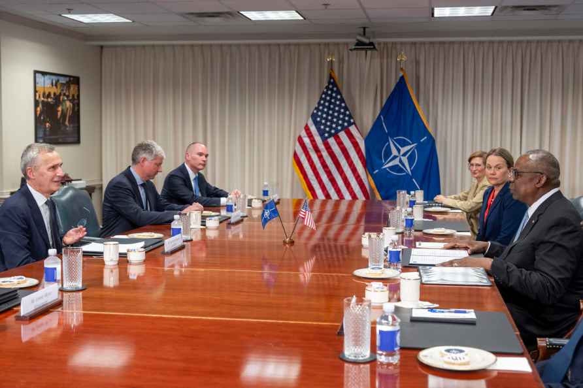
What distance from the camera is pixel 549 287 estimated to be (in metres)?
2.98

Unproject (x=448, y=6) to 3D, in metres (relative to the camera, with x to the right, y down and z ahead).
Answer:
(1.63, -1.94, 7.11)

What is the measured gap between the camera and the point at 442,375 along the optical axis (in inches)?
71.6

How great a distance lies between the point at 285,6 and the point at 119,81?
3378 mm

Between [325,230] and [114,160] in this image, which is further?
[114,160]

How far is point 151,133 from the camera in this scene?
9531 mm

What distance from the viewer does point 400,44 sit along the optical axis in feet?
28.8

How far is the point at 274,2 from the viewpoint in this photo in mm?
6922

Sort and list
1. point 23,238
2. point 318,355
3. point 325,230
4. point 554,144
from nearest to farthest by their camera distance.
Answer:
1. point 318,355
2. point 23,238
3. point 325,230
4. point 554,144

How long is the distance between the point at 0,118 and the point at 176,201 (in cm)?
244

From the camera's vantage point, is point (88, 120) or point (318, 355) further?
point (88, 120)

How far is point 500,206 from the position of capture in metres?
4.69

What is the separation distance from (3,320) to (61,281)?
0.58 metres

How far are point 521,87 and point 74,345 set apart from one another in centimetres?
770

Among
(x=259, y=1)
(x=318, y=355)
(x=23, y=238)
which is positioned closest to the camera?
(x=318, y=355)

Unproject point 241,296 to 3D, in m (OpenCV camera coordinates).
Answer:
(-0.20, 0.41, 2.73)

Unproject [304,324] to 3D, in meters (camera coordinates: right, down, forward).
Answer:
(0.05, 0.44, 2.32)

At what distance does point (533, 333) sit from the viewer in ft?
10.3

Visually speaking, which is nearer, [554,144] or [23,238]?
[23,238]

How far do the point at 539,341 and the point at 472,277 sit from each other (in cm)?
46

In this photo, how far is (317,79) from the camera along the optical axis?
9.05 meters

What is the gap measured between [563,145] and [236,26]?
4.38 meters

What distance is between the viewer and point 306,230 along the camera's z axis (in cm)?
476
